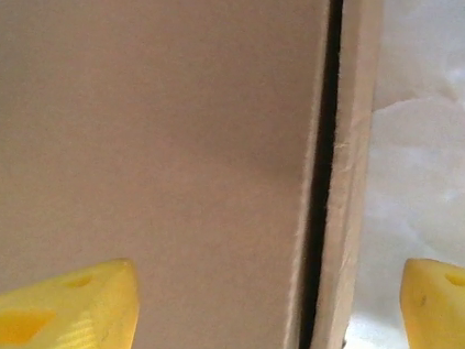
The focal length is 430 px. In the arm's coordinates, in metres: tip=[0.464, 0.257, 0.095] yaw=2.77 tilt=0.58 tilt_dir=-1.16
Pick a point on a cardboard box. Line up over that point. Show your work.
Cardboard box: at (175, 32)
Where the gripper would land: (308, 244)
Error right in the image ≈ -0.043 m
Error up in the image ≈ 0.059 m
Image right, in the arm's axes = (cos(yaw), sin(yaw)) = (cos(2.77), sin(2.77)) = (-0.932, 0.363)
Image up, in the arm's axes = (-sin(yaw), cos(yaw)) = (-0.363, -0.932)
Move = error right * image right + error up * image up = -0.043 * (-0.932, 0.363) + 0.059 * (-0.363, -0.932) = (0.019, -0.071) m
Target = tip + move = (0.464, 0.257) + (0.019, -0.071) = (0.483, 0.186) m
Length of the move = sqrt(0.019^2 + (-0.071)^2) = 0.073 m
Already lined up (within 0.02 m)? 0.073 >= 0.02, so no
